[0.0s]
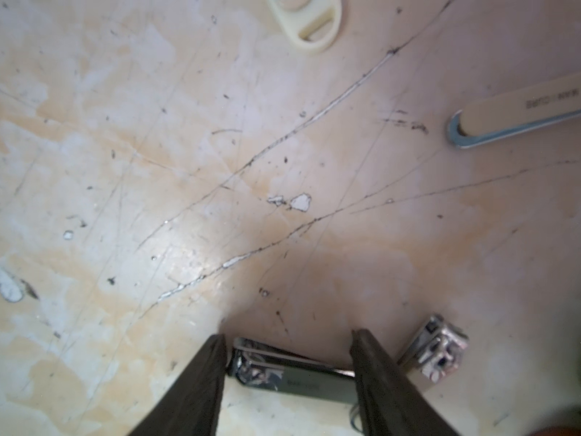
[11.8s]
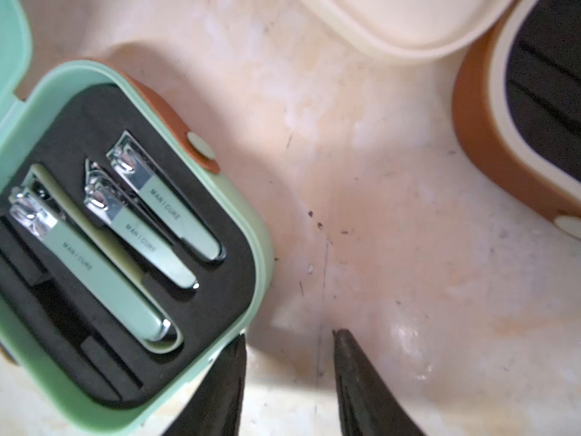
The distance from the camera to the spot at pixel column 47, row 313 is 9.9cm.
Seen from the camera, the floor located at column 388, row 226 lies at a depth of 9.5cm.
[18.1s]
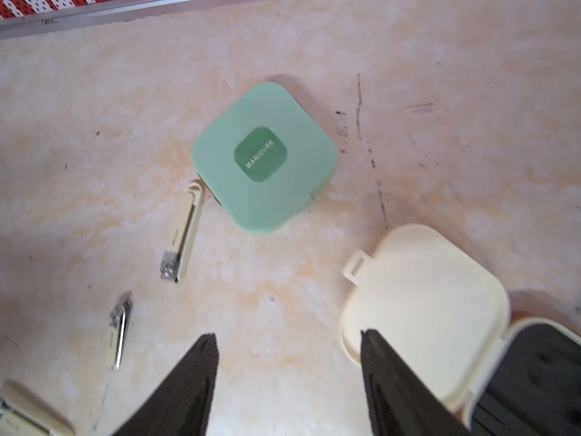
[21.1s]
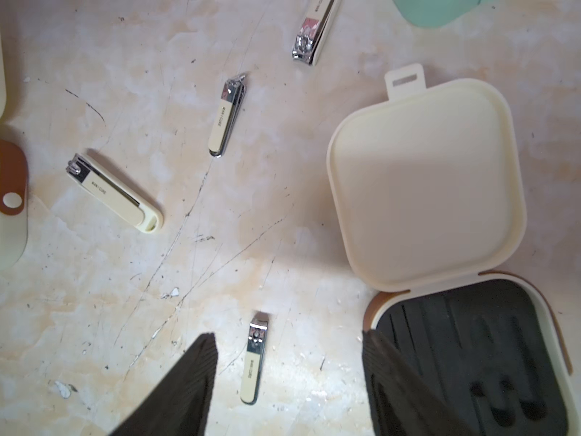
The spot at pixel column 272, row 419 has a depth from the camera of 17.7cm.
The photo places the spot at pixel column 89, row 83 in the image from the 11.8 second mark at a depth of 8.6cm.
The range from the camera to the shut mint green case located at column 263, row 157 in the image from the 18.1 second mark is 22.0cm.
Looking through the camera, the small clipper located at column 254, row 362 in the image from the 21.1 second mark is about 17.5cm away.
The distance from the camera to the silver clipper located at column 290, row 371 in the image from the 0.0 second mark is 9.4cm.
